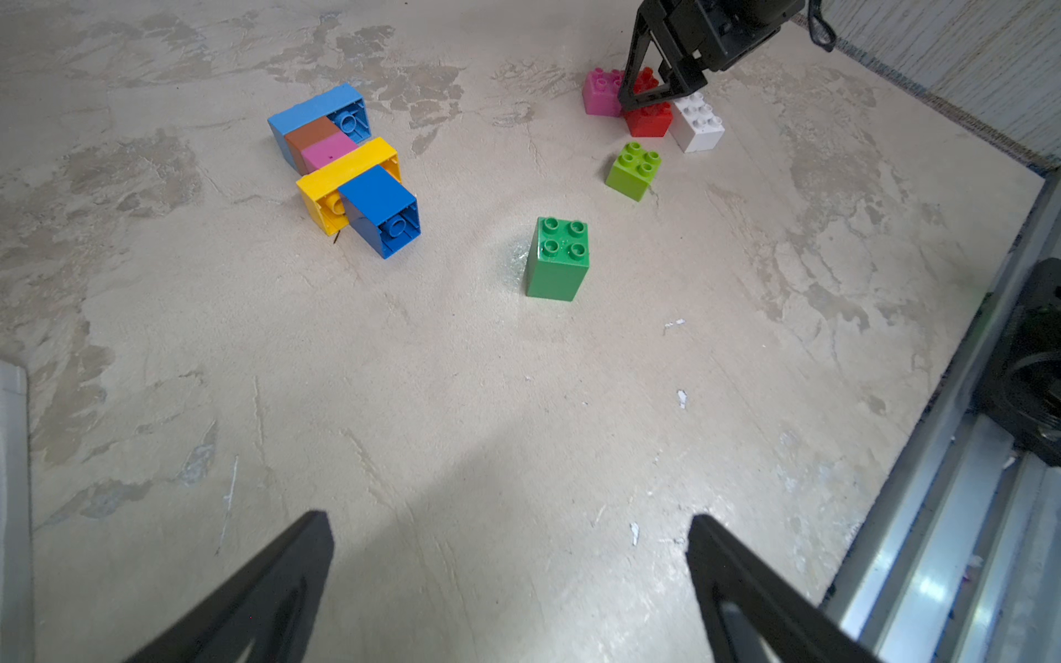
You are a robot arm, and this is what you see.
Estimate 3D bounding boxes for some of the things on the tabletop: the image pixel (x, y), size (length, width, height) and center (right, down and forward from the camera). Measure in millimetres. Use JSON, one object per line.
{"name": "green toy block", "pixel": [558, 263], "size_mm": [33, 32, 40], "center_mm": [15, -41, 233]}

